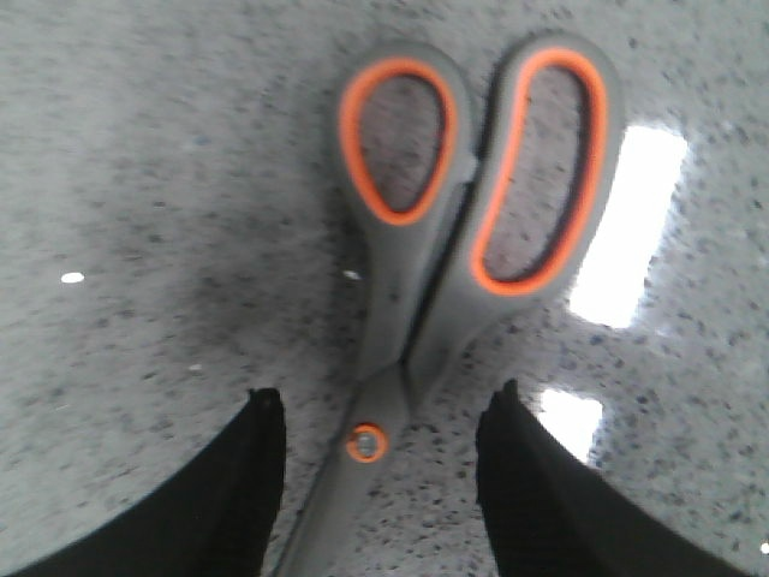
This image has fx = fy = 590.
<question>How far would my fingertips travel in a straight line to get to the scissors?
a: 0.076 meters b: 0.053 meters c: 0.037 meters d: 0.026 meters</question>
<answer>b</answer>
